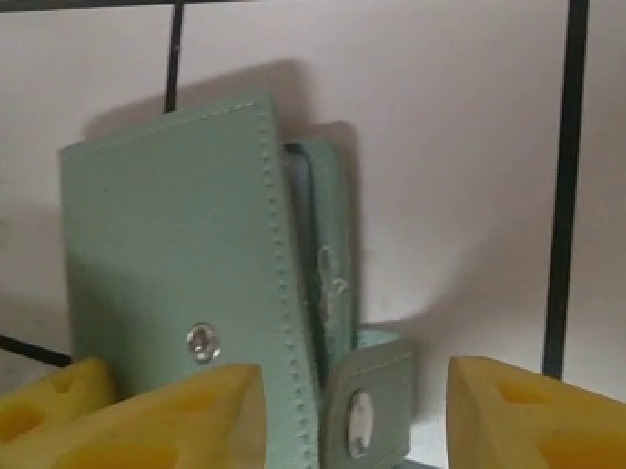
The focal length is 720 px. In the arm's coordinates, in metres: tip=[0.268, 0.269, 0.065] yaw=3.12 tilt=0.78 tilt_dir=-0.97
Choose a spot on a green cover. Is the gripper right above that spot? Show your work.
Green cover: at (175, 237)
Where the gripper would land: (491, 343)
Error right in the picture ~ -0.066 m
Error up in the picture ~ 0.022 m
Picture right, in the arm's axes = (cos(yaw), sin(yaw)) = (cos(3.12), sin(3.12)) = (-1.000, 0.022)
Picture up, in the arm's axes = (-sin(yaw), cos(yaw)) = (-0.022, -1.000)
Move = error right * picture right + error up * picture up = -0.066 * (-1.000, 0.022) + 0.022 * (-0.022, -1.000) = (0.066, -0.023) m
New position = tip + move = (0.268, 0.269) + (0.066, -0.023) = (0.334, 0.246) m
Distance to move = sqrt(0.066**2 + (-0.023)**2) = 0.070 m
Lined up (within 0.02 m)? 0.070 >= 0.02, so no
